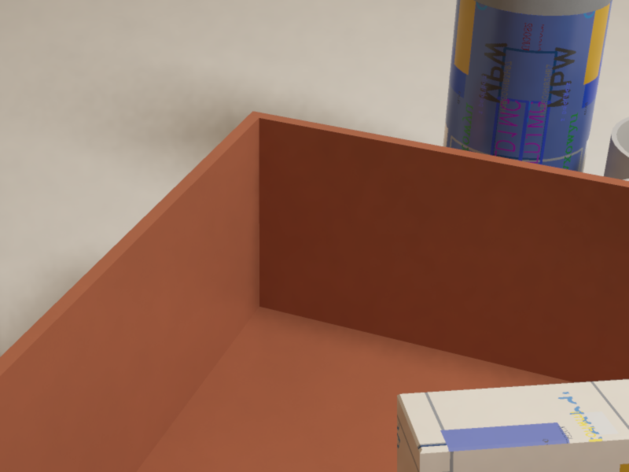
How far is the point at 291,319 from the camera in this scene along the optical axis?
619 mm

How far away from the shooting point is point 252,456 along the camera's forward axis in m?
0.525

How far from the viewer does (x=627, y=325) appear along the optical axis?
55.0 cm

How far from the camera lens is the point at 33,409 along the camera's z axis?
1.355ft

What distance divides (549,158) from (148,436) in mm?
289

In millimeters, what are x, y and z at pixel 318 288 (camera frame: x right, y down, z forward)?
(2, 28, 608)

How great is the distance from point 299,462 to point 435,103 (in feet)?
1.398

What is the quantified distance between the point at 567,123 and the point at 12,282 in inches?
13.17

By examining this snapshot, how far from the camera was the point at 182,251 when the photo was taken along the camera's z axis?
51.2 cm

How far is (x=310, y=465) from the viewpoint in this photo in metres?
0.521

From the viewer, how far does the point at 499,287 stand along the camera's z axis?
1.858ft

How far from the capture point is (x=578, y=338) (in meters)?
0.564

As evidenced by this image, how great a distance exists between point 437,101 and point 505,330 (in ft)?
1.116

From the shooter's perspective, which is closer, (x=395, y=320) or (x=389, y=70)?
(x=395, y=320)

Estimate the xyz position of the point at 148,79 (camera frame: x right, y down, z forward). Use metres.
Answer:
(-0.134, -0.127, 0.905)

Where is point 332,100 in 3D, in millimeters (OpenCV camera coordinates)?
(14, -107, 878)

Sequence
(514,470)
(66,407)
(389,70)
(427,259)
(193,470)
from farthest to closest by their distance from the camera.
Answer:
1. (389,70)
2. (427,259)
3. (193,470)
4. (66,407)
5. (514,470)

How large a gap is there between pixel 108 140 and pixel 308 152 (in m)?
0.283

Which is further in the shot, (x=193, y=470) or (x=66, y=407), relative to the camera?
(x=193, y=470)

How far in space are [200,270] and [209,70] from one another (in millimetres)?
416

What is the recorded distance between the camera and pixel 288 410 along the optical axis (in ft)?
1.817

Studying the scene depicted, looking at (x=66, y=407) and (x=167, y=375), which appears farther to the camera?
(x=167, y=375)

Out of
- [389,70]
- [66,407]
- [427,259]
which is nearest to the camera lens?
[66,407]
